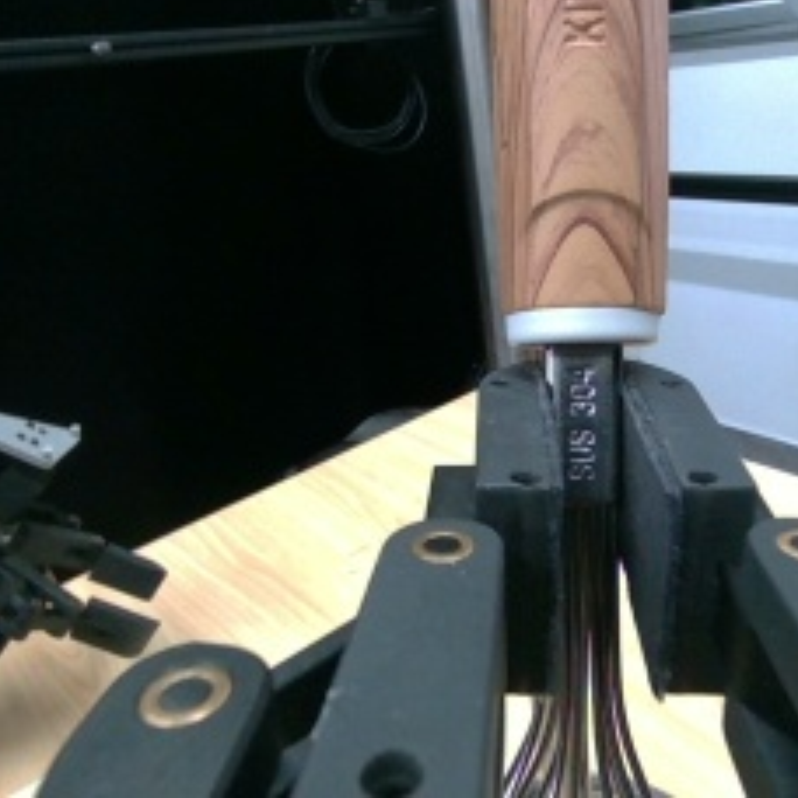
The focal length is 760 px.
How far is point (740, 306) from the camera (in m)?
1.642
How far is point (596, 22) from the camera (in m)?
0.101
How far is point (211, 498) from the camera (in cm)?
161.6
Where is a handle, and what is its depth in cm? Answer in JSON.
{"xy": [579, 8], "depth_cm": 10.1}
